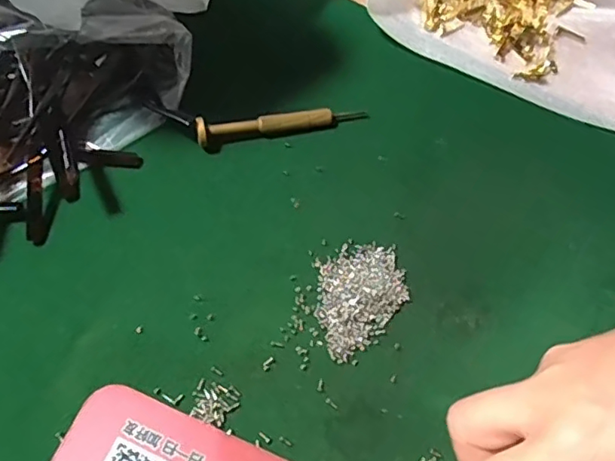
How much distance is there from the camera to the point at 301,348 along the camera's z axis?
261 mm

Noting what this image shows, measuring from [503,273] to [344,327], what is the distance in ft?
0.288

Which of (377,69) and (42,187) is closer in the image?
(42,187)

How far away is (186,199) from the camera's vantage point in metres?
0.287

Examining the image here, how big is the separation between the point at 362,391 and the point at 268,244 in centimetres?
8.5

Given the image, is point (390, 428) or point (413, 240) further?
point (413, 240)

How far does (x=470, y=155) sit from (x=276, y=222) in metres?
0.116

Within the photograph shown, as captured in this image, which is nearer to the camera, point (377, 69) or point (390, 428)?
point (390, 428)

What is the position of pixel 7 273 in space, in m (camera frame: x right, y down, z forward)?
(-0.146, 0.021, 0.268)

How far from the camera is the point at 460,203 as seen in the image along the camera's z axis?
297 millimetres

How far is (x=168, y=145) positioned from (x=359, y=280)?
0.127 m

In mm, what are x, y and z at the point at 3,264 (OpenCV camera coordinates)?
(-148, 16, 269)

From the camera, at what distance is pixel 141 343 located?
25.8 cm

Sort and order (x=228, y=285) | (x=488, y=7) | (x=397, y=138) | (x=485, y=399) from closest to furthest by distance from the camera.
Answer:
(x=485, y=399) < (x=228, y=285) < (x=397, y=138) < (x=488, y=7)

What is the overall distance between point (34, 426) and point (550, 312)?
0.804ft

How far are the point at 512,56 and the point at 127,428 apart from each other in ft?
0.963

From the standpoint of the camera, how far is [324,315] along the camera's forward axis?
0.873 ft

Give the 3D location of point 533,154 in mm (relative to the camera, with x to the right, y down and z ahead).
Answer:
(128, -43, 313)

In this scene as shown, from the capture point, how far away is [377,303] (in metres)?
0.268

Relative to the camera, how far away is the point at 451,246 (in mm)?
286

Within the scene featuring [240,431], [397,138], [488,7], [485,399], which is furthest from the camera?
[488,7]

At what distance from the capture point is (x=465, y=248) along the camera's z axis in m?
0.286

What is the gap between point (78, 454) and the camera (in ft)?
0.774
